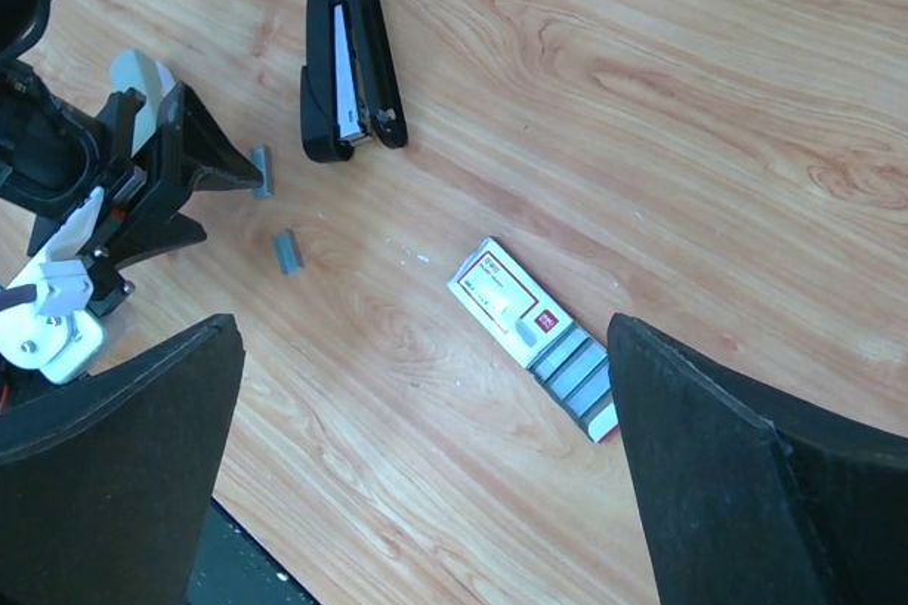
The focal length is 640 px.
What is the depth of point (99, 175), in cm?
29.8
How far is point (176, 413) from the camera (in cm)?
11.0
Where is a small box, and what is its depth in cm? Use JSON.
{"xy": [553, 349], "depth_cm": 34.9}
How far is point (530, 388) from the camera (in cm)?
35.8
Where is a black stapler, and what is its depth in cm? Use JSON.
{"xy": [349, 90], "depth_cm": 40.1}
